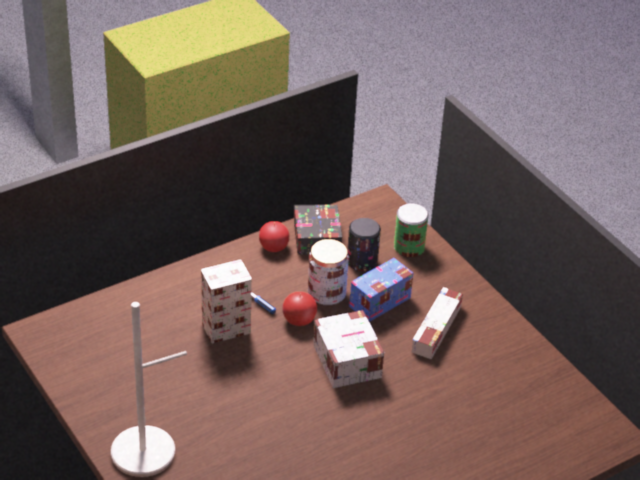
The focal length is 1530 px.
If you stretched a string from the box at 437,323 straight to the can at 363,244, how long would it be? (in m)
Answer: About 0.27 m apart.
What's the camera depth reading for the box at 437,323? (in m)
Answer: It's 3.41 m away.
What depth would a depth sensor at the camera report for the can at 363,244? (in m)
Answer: Roughly 3.53 m.
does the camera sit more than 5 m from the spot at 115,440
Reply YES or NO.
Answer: NO
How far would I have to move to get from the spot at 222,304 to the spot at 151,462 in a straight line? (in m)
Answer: About 0.40 m apart.
